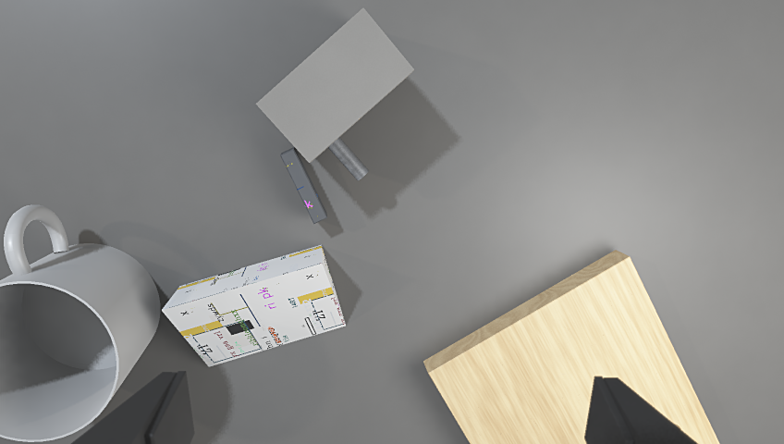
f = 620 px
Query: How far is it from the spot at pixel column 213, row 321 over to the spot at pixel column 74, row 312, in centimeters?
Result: 11.1 centimetres.
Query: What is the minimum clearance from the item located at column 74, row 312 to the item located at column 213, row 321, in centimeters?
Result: 1.6 centimetres.
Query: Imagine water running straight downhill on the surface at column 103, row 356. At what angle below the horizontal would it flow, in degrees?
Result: 0°.
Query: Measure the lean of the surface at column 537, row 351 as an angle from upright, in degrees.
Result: 90°.
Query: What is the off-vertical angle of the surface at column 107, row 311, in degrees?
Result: 0°.
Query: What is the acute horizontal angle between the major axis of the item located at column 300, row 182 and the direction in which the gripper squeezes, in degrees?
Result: 65°.
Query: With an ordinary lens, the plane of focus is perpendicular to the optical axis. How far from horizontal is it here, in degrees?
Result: 12°.
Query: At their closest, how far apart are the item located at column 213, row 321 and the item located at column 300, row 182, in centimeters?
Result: 2.1 centimetres.
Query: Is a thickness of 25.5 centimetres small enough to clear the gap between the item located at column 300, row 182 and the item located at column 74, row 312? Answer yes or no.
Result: No.
